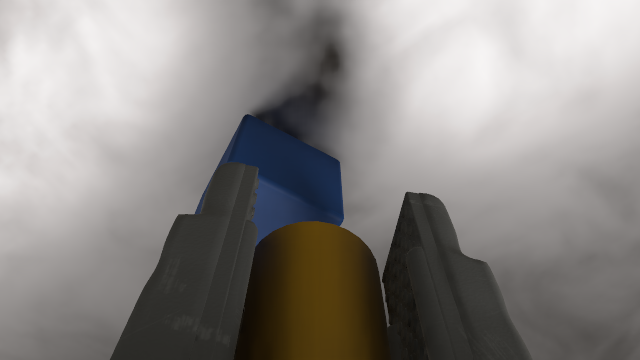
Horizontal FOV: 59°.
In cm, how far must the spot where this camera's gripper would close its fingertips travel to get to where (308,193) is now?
3.6

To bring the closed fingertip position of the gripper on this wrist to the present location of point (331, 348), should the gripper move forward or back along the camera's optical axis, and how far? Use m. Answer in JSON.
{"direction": "back", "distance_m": 0.043}

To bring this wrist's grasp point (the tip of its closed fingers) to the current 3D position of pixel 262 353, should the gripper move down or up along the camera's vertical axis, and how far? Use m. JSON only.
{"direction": "down", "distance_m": 0.022}

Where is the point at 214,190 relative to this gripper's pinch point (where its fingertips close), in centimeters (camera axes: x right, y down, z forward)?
(-2.5, -0.9, -2.4)

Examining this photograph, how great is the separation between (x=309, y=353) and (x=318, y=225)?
0.048 meters

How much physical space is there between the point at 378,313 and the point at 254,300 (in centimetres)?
2.9

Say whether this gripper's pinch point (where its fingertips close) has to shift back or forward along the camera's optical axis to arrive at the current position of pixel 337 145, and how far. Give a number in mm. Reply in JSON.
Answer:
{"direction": "forward", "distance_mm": 74}

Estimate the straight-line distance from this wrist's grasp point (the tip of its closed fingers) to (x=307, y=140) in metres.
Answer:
0.079

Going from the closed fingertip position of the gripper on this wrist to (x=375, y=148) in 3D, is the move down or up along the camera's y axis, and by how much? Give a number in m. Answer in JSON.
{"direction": "up", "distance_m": 0.024}

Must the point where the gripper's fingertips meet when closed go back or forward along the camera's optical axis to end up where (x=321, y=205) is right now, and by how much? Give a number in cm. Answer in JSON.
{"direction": "forward", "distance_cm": 3.3}

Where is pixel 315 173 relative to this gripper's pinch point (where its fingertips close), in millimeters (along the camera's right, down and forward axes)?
(-3, -14, 52)

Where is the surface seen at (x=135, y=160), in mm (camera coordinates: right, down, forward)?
(-75, -8, 230)

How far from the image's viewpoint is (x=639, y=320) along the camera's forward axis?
0.870 ft

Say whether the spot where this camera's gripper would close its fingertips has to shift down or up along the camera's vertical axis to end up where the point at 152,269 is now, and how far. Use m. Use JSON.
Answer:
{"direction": "down", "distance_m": 0.028}

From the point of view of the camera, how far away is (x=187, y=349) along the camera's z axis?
0.083 m

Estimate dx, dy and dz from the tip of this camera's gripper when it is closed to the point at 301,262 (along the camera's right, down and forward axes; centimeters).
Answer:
(-0.5, 0.8, -1.8)

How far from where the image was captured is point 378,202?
23.9 centimetres

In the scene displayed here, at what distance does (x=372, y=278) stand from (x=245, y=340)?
39mm

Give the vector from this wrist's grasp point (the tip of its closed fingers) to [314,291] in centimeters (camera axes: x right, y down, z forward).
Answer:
(-0.2, 1.3, -2.8)

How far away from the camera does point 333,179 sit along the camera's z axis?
20.9cm
